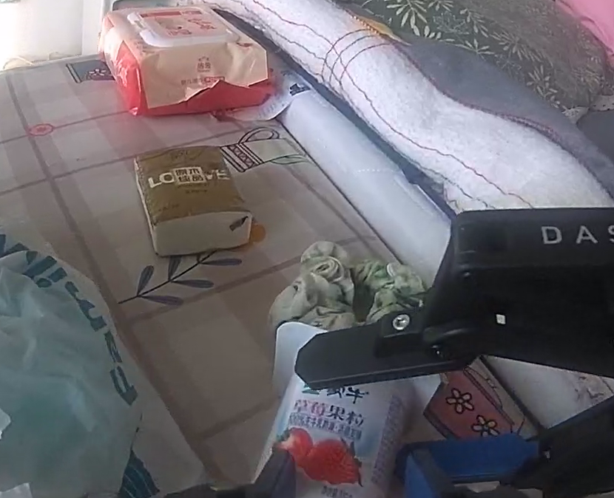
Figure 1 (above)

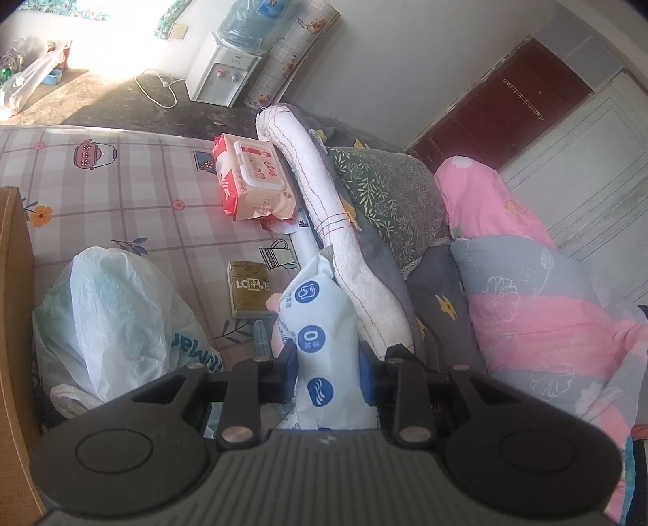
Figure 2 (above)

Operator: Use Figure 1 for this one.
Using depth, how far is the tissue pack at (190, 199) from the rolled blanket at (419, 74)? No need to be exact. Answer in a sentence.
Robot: It's about 19 centimeters.
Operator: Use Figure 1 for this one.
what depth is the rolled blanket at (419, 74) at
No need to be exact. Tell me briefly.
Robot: Somewhere near 37 centimeters.
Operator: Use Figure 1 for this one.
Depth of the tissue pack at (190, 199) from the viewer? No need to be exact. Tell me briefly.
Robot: Around 29 centimeters.
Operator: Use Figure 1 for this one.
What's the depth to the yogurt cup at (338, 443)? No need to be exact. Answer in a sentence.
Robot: I'd estimate 17 centimeters.
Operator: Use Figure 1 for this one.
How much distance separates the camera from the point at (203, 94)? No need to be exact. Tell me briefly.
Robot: Estimated at 41 centimeters.
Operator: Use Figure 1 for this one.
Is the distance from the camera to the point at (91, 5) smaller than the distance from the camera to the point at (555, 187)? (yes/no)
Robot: no
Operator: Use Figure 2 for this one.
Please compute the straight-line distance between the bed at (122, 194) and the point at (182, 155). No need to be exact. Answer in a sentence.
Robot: The distance is about 14 centimeters.
